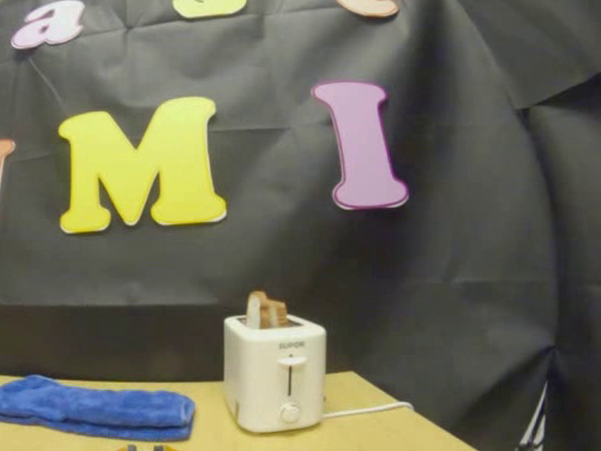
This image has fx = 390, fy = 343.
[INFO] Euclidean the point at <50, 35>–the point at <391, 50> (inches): 35.9
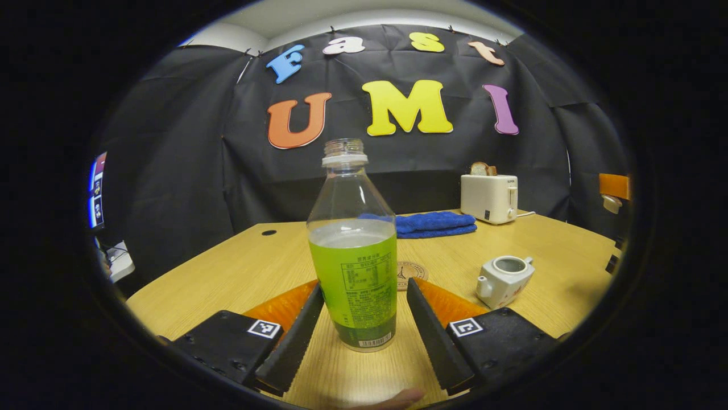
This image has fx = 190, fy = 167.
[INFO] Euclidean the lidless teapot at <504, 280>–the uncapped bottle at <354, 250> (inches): 6.1
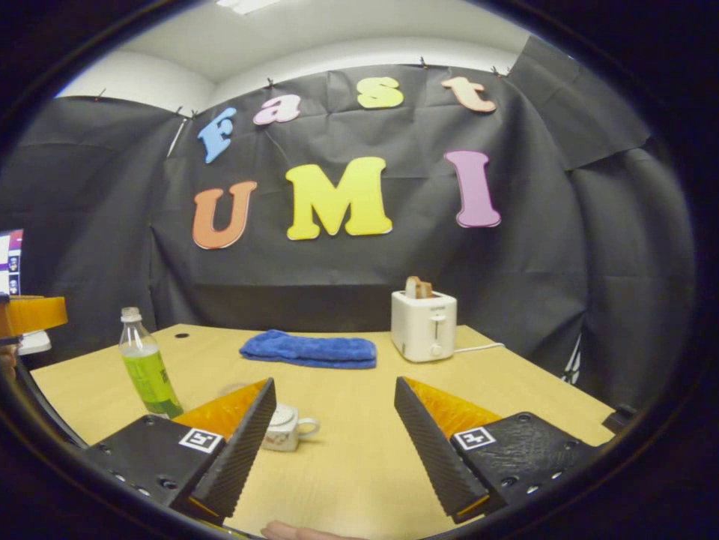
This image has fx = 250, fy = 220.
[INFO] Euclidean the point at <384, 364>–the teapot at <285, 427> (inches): 13.2
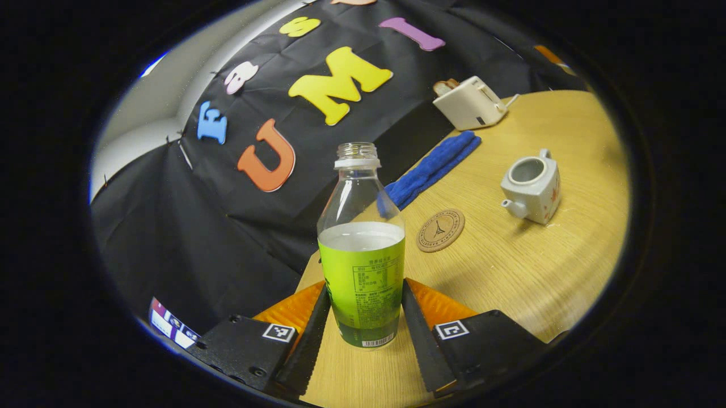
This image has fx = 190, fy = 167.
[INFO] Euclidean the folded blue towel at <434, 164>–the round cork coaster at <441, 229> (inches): 8.4
